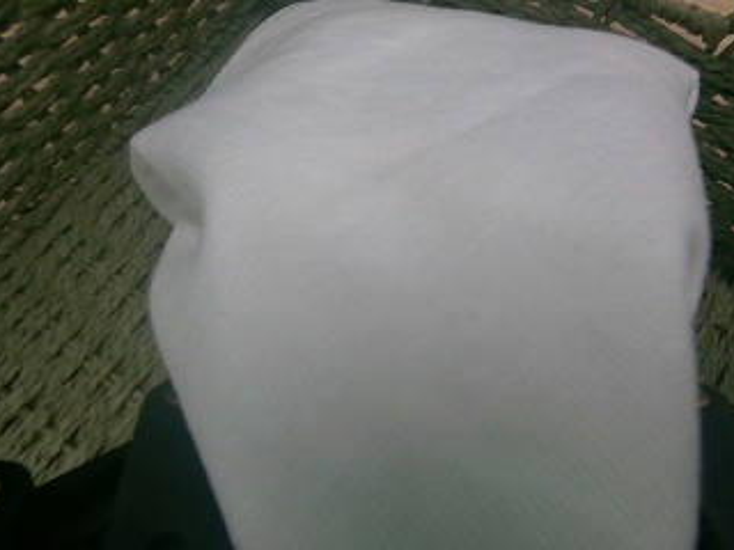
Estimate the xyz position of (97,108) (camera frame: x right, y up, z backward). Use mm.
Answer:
(-97, 60, -178)

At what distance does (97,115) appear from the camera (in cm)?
17.9

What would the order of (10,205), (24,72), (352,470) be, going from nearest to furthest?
(352,470) → (24,72) → (10,205)

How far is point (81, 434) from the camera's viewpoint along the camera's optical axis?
151mm

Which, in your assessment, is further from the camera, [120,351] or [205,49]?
[205,49]

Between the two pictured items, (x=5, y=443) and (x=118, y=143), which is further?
(x=118, y=143)

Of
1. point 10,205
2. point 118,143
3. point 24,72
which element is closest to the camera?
point 24,72

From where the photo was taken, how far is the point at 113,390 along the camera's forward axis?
0.156 metres

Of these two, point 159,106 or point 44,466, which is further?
point 159,106

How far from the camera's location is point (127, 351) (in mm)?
161

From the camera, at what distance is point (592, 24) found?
5.90 inches

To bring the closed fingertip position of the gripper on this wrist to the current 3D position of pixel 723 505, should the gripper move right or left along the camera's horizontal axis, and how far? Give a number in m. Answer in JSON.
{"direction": "right", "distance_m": 0.034}

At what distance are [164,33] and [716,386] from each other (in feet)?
0.752

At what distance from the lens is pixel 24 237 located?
0.176 metres

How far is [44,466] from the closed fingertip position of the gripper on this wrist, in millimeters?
121

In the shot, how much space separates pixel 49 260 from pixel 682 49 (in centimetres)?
21.0

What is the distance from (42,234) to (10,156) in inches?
1.17

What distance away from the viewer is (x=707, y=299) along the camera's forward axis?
0.567ft

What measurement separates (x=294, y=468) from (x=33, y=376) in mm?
140

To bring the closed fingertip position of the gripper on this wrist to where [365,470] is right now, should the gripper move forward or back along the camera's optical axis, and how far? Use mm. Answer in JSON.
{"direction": "back", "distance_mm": 56}

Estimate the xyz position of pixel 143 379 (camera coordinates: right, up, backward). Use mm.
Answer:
(-71, -33, -158)

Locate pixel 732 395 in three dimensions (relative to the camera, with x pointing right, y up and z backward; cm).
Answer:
(11.8, -3.9, -16.1)

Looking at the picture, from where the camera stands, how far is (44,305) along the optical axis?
0.166 meters

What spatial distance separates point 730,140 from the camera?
15.0 cm

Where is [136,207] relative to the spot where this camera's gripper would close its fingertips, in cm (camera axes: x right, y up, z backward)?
(-9.2, 3.1, -6.8)

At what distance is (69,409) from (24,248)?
63 mm

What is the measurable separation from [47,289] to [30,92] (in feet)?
0.210
